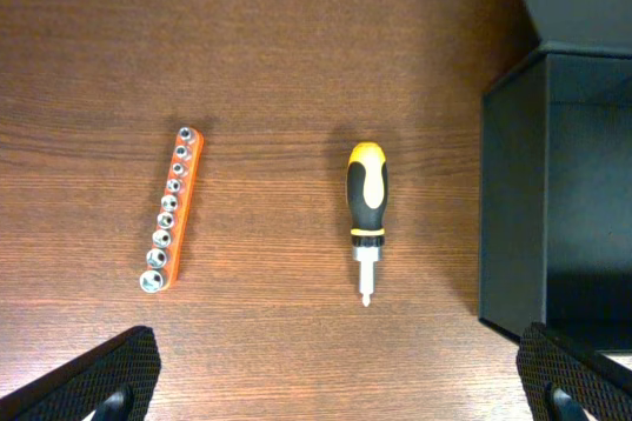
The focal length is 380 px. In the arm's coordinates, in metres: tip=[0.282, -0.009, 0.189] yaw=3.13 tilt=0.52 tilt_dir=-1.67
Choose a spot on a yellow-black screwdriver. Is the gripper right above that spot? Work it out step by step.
Yellow-black screwdriver: pixel (365, 180)
Where the gripper would land: (325, 271)
Gap right in the picture ≈ 0.026 m
Gap up in the picture ≈ 0.066 m
Picture right, in the arm's axes = (cos(yaw), sin(yaw)) = (cos(3.13), sin(3.13)) = (-1.000, 0.012)
Picture up, in the arm's axes = (-sin(yaw), cos(yaw)) = (-0.012, -1.000)
Move = gap right * picture right + gap up * picture up = 0.026 * (-1.000, 0.012) + 0.066 * (-0.012, -1.000) = (-0.027, -0.066) m
Goal = tip + move = (0.282, -0.009) + (-0.027, -0.066) = (0.255, -0.075) m
Length of the move = sqrt((-0.027)^2 + (-0.066)^2) = 0.071 m
Lined up (within 0.02 m)? 0.071 >= 0.02, so no
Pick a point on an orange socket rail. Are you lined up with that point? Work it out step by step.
Orange socket rail: pixel (158, 278)
Where the gripper would land: (325, 271)
Gap right in the picture ≈ -0.119 m
Gap up in the picture ≈ -0.004 m
Picture right, in the arm's axes = (cos(yaw), sin(yaw)) = (cos(3.13), sin(3.13)) = (-1.000, 0.012)
Picture up, in the arm's axes = (-sin(yaw), cos(yaw)) = (-0.012, -1.000)
Move = gap right * picture right + gap up * picture up = -0.119 * (-1.000, 0.012) + (-0.004) * (-0.012, -1.000) = (0.119, 0.003) m
Goal = tip + move = (0.282, -0.009) + (0.119, 0.003) = (0.401, -0.006) m
Length of the move = sqrt(0.119^2 + 0.003^2) = 0.119 m
Lined up (within 0.02 m)? 0.119 >= 0.02, so no
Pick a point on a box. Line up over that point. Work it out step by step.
Box: pixel (597, 264)
Where the gripper would land: (325, 271)
Gap right in the picture ≈ 0.219 m
Gap up in the picture ≈ 0.007 m
Picture right, in the arm's axes = (cos(yaw), sin(yaw)) = (cos(3.13), sin(3.13)) = (-1.000, 0.012)
Picture up, in the arm's axes = (-sin(yaw), cos(yaw)) = (-0.012, -1.000)
Move = gap right * picture right + gap up * picture up = 0.219 * (-1.000, 0.012) + 0.007 * (-0.012, -1.000) = (-0.219, -0.004) m
Goal = tip + move = (0.282, -0.009) + (-0.219, -0.004) = (0.063, -0.013) m
Length of the move = sqrt((-0.219)^2 + (-0.004)^2) = 0.219 m
Lined up before the move (within 0.02 m)? 0.219 >= 0.02, so no
